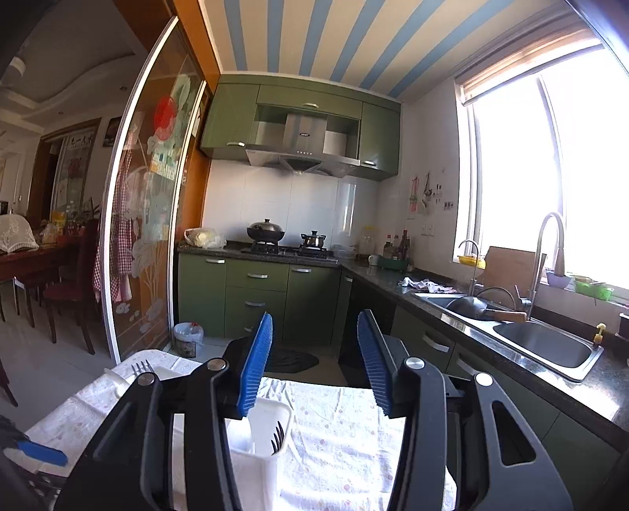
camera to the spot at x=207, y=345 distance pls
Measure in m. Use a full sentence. The spot at x=207, y=345 appears at a camera distance of 1.75 m.
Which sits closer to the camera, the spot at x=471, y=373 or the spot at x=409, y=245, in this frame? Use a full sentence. Comparing how far the spot at x=471, y=373 and the spot at x=409, y=245 are from the camera, the nearer is the spot at x=471, y=373.
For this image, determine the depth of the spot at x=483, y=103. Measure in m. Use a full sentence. The estimated depth of the spot at x=483, y=103 from the camera is 1.09 m.
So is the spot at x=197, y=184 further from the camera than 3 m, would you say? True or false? False
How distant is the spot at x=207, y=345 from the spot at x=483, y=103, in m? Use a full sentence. The spot at x=207, y=345 lies at a distance from the spot at x=483, y=103 of about 2.77 m.
